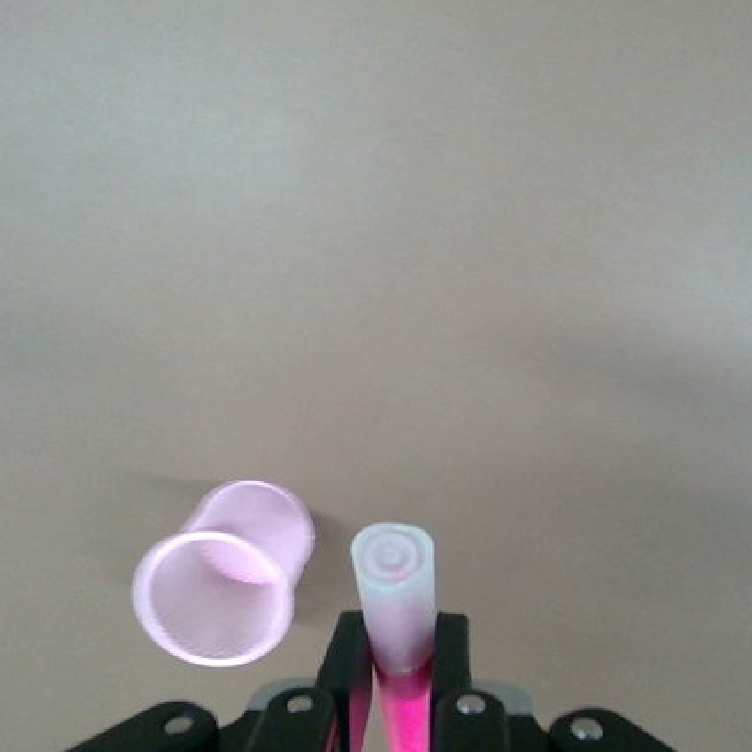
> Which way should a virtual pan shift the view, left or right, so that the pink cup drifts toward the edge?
right
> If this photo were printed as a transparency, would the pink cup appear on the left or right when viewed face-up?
left
